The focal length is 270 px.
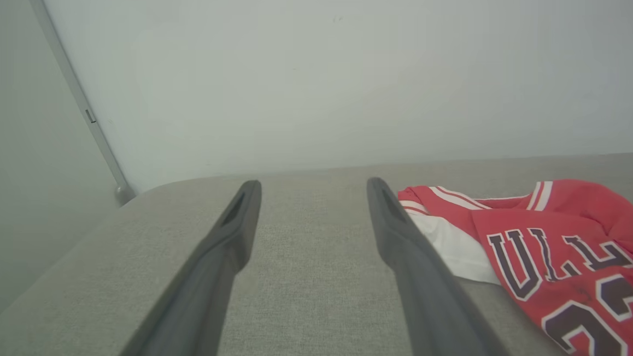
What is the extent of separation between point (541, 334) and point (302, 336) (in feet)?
0.610

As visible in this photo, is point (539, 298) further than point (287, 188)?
No

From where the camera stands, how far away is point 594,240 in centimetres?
19.6

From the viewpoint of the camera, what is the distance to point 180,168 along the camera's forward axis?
768 mm

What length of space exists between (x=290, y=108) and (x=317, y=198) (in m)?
0.327

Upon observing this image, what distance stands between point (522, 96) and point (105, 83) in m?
1.007

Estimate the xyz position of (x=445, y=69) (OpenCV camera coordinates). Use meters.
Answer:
(0.282, -0.239, 0.561)

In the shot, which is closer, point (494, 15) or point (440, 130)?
point (494, 15)

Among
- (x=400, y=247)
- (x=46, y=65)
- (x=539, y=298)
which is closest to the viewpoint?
(x=400, y=247)

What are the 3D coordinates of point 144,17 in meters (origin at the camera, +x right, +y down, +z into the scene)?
(-0.385, -0.357, 0.574)

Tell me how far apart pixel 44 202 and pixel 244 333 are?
669 mm

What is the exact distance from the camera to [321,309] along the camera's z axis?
23.5 centimetres

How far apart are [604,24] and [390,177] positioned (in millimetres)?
577

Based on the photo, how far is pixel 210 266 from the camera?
7.0 centimetres

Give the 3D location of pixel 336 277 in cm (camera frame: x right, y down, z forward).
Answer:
(2.0, 9.7, 26.3)

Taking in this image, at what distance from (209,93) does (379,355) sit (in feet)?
2.105

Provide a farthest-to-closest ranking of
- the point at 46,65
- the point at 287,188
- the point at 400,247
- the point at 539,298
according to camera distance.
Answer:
the point at 46,65 → the point at 287,188 → the point at 539,298 → the point at 400,247

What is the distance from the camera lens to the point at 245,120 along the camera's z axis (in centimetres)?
67.1

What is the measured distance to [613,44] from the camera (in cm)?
49.6

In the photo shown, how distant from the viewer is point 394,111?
0.617 meters

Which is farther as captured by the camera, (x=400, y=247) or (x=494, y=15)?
(x=494, y=15)

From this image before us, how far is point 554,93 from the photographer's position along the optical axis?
558 mm

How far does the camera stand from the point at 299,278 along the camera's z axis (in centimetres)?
26.6
